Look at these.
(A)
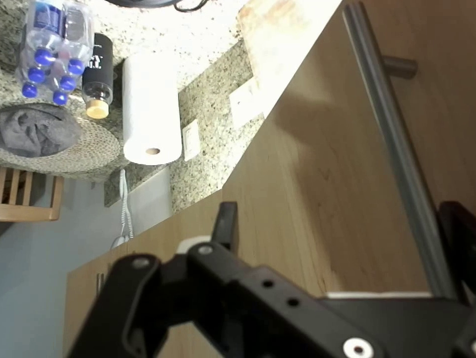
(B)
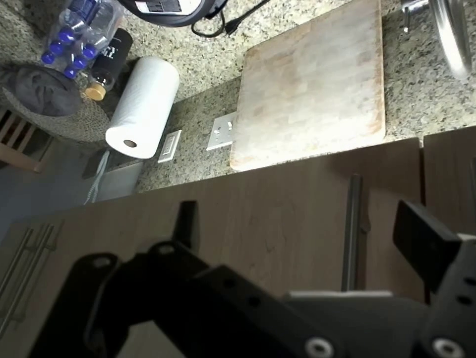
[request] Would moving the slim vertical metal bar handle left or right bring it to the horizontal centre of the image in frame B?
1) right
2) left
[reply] 1)
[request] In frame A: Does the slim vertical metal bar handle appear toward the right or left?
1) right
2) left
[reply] 1)
